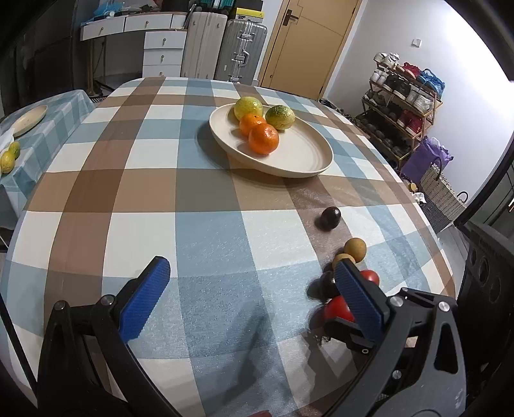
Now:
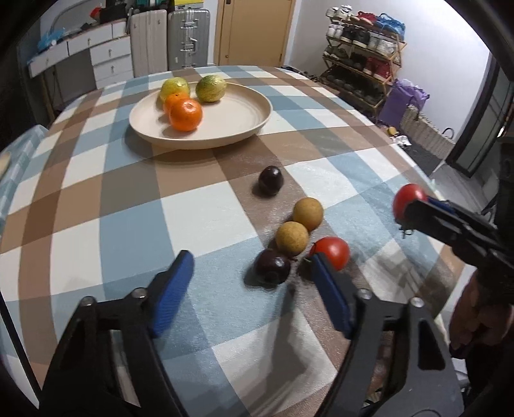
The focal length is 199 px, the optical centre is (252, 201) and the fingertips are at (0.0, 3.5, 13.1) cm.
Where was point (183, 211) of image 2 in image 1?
[260, 227]
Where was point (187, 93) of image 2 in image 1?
[261, 116]
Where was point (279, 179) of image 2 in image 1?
[338, 219]
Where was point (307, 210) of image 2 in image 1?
[358, 247]
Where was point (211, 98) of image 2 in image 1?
[280, 127]
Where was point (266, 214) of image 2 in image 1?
[323, 243]
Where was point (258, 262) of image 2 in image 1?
[323, 280]
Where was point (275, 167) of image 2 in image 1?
[336, 208]
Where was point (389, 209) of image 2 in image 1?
[405, 258]
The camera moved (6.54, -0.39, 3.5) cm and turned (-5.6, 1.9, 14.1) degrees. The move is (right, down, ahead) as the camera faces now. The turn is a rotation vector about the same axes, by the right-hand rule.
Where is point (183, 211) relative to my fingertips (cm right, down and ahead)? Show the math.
In image 1: (260, 227)
Lens distortion: small
Without the rotation = (260, 227) rotated by (5.6, -1.9, -14.1) degrees = (257, 206)
Parallax in x = 257 - 183 = 74 px
Pixels from centre = 257 - 252 = 5 px
Depth = (focal length * move right - pixels from centre * move ahead) / parallax = (199 * 6.54 - 5 * 3.5) / 74 = (1301.46 - 17.5) / 74 = 1283.96 / 74 = 17.4 cm
Right of the camera ≈ -6.3 cm
Down from the camera ≈ 0.9 cm
Offset = (right, down, depth) - fingertips = (-6.3, 0.9, 17.4) - (0.0, 3.5, 13.1) = (-6.3, -2.6, 4.3) cm
Is that point where the fingertips would close? no
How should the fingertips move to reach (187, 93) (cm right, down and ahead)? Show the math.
In image 1: (261, 116)
Lens distortion: too large to triangulate
Depth ≈ 25.9 cm
Right of the camera ≈ -9.9 cm
Down from the camera ≈ -16.5 cm
Offset = (right, down, depth) - fingertips = (-9.9, -16.5, 25.9) - (0.0, 3.5, 13.1) = (-9.9, -20.0, 12.8) cm
Is that point where the fingertips would close? no
